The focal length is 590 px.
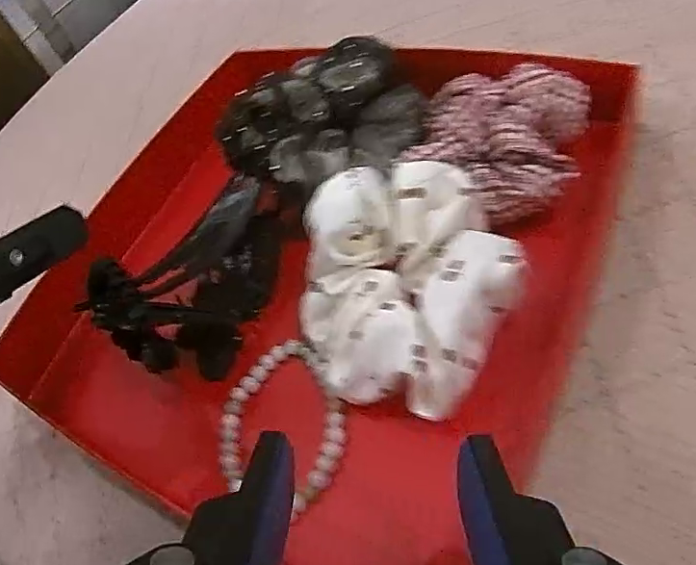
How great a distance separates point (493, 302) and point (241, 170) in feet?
0.46

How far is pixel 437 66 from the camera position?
27.3cm

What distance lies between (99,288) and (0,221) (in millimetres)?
286

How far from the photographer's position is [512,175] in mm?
215

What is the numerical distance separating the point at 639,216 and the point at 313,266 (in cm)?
13.3

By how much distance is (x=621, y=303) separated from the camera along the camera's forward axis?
7.89 inches

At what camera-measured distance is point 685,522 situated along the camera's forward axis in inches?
5.79

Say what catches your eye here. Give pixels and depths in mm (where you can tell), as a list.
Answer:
- white printed scrunchie [412, 276]
- red tray [152, 247]
- pink striped scrunchie [508, 141]: 215 mm
- pale bead bracelet [277, 411]
- grey scrunchie [325, 113]: 251 mm

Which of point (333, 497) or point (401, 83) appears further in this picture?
point (401, 83)

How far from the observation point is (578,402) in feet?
0.60

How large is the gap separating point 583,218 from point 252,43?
1.004 ft

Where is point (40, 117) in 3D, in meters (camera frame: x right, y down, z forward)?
(-0.310, -0.166, 0.523)

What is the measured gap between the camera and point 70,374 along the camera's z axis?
10.49 inches

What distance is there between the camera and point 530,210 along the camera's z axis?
21.7 cm

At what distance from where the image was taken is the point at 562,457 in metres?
0.17

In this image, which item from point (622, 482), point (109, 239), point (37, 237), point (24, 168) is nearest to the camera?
point (622, 482)

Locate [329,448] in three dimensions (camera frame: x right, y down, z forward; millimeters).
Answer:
(-6, 56, 194)

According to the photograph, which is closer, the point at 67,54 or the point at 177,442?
the point at 177,442
